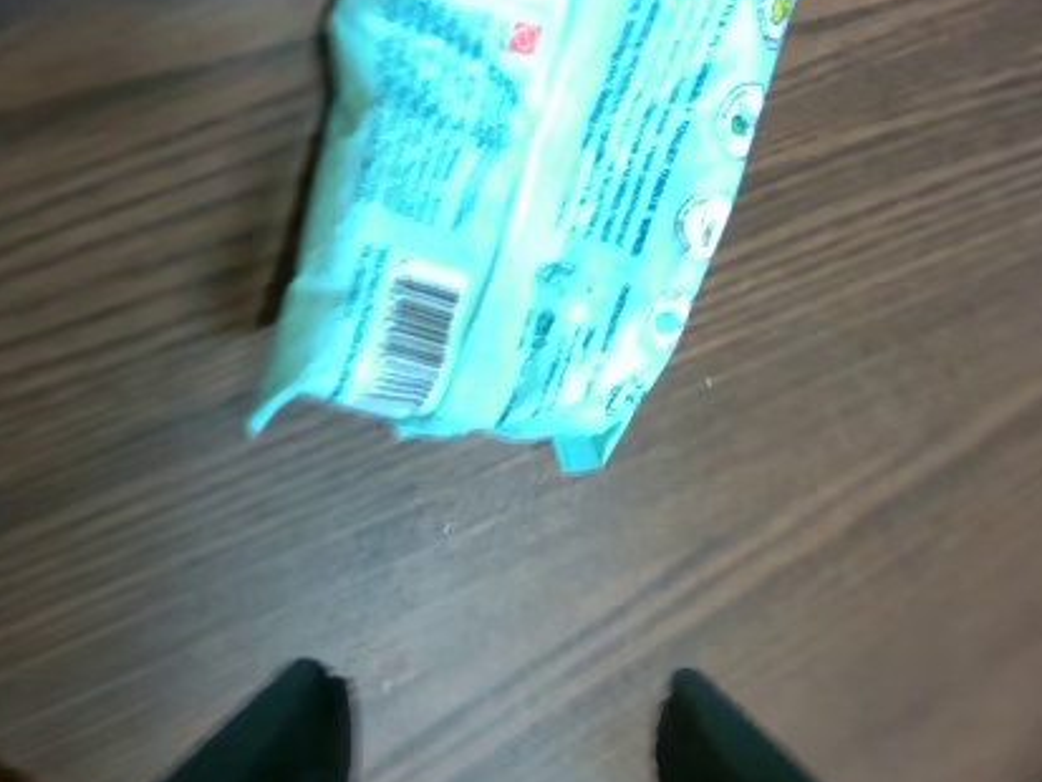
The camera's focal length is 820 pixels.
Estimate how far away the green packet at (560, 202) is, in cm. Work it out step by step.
Real span ≈ 7.2 cm
Endpoints: (325, 155), (721, 235)
Apparent span = √((721 - 325)² + (235 - 155)²) = 404 px
Distance from the camera = focal length × real span / apparent span = 820 × 7.2 / 404 = 14.6 cm
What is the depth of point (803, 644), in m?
0.254
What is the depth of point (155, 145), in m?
0.145
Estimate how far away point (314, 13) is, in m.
0.145
